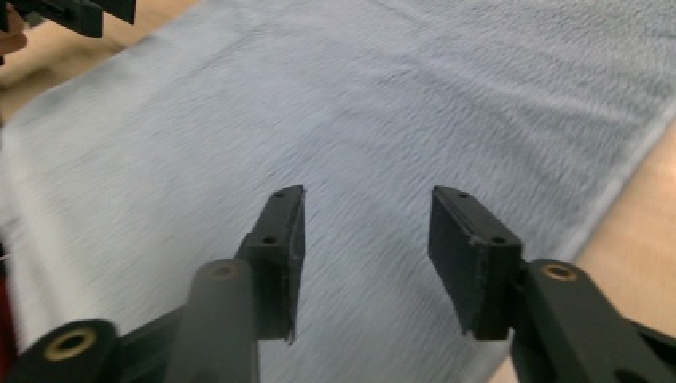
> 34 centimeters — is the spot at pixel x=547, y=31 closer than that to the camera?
yes
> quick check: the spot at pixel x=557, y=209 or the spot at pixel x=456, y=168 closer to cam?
spot at pixel x=557, y=209
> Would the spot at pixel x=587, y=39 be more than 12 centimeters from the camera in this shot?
yes
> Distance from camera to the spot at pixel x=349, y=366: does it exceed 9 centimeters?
yes
